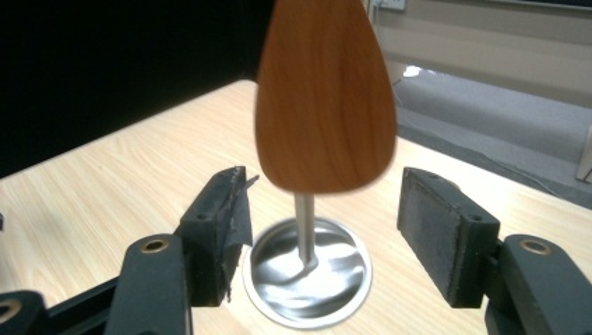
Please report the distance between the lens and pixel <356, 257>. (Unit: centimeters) 35.2 centimeters
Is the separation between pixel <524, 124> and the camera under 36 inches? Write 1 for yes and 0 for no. 0
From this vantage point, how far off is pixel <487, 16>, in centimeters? 126.4 centimeters
